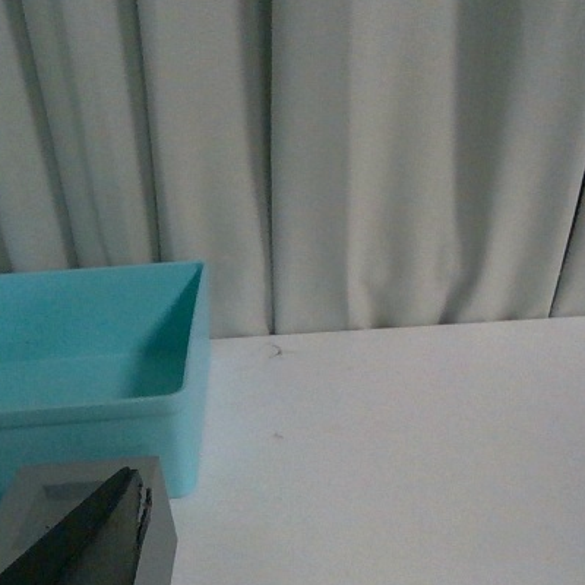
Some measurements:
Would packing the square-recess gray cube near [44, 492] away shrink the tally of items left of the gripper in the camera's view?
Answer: yes
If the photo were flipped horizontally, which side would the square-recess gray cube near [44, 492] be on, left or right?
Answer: right
